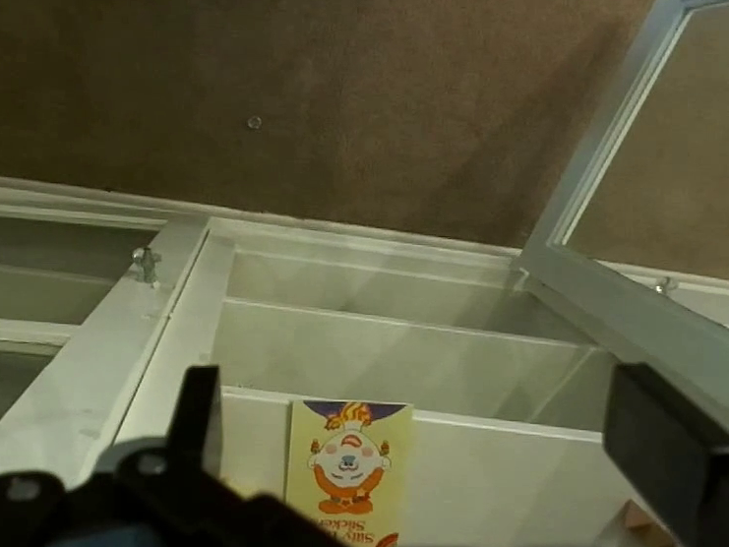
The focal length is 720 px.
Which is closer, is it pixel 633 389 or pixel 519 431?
pixel 633 389

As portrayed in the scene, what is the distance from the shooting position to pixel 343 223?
1253 millimetres

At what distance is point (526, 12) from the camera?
1.209 metres

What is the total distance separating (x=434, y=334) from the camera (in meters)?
0.907

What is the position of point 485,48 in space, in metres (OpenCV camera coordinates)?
(0.192, -0.365, 1.214)

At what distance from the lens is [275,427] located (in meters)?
0.597

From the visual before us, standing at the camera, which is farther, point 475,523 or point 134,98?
point 134,98

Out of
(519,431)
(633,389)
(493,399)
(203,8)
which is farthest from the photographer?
(203,8)

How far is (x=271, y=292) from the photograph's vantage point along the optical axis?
1.156m

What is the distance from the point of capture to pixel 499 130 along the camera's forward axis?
1255 millimetres

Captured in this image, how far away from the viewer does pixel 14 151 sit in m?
1.153

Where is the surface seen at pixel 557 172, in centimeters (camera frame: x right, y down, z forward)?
(32.5, -17.2, 128.8)

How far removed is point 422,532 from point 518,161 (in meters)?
0.782

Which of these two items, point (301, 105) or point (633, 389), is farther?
point (301, 105)

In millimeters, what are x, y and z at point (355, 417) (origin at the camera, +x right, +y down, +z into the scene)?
(-8, 121, 606)

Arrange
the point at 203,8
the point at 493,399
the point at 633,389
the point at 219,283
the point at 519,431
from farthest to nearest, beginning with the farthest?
1. the point at 203,8
2. the point at 493,399
3. the point at 219,283
4. the point at 519,431
5. the point at 633,389

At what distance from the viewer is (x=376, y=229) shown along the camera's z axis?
1.252m

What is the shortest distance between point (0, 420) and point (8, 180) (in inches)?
32.88

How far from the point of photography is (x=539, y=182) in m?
1.288

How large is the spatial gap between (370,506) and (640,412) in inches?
19.99

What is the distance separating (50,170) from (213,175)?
273 mm

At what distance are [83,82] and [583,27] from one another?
816mm
